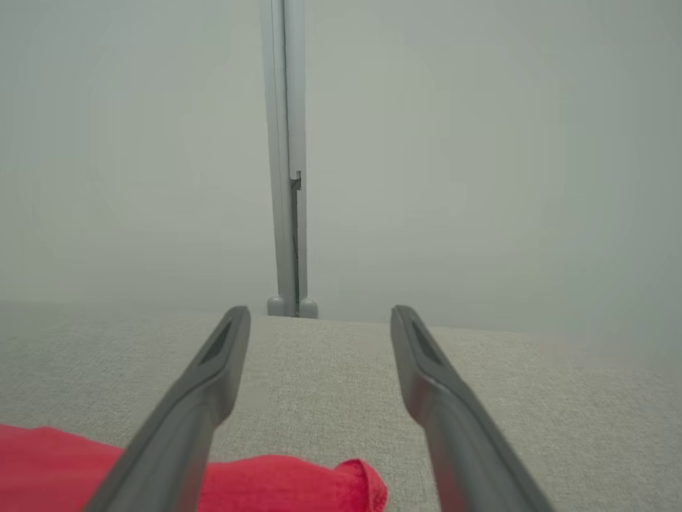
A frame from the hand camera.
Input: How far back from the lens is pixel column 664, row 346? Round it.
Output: about 72 cm
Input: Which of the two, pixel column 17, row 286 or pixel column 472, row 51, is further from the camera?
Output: pixel column 17, row 286
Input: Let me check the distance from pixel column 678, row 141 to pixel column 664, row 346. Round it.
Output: about 39 cm
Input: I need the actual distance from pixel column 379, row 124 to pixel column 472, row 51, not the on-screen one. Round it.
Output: about 18 cm
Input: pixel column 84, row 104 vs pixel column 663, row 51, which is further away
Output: pixel column 84, row 104
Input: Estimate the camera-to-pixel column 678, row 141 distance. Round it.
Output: about 60 cm
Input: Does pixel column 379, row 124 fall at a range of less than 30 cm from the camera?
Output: no
